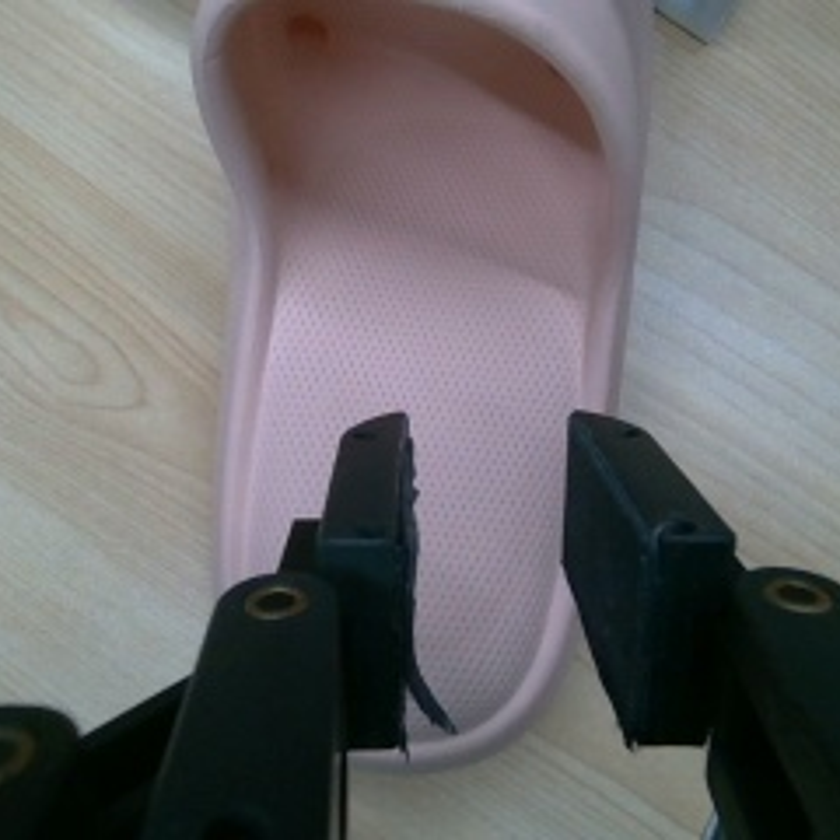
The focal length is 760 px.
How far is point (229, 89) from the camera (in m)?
0.137
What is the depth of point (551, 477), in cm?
16.6
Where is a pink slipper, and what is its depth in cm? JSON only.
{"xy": [425, 127], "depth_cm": 17.6}
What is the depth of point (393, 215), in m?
0.173
